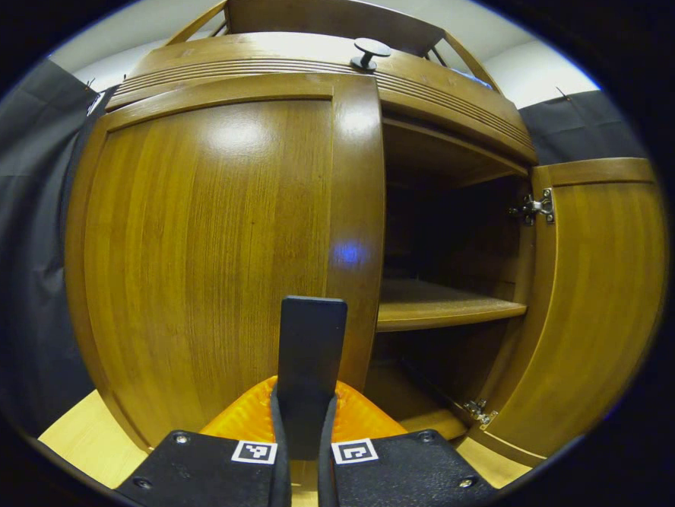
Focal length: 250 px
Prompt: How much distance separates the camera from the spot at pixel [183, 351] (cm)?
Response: About 14.2 centimetres.

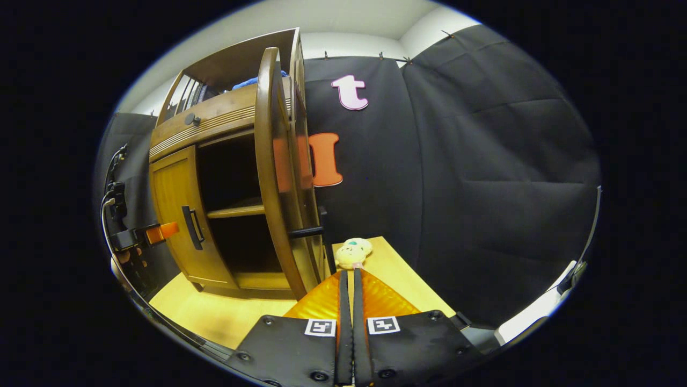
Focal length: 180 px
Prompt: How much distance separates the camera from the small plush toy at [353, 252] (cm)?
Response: About 73.9 centimetres.

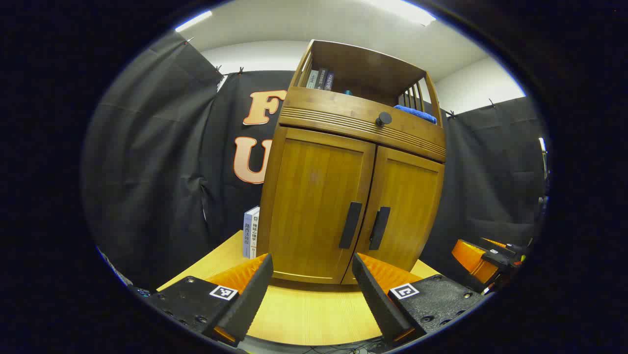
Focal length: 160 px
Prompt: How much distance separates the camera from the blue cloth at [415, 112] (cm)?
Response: About 40.5 centimetres.

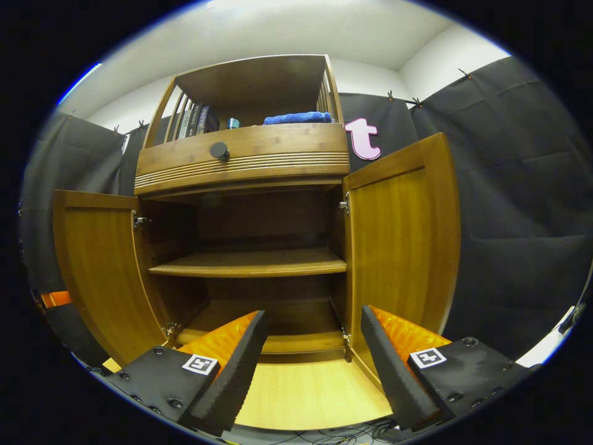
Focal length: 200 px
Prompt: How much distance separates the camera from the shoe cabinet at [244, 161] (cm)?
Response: About 42.1 centimetres.

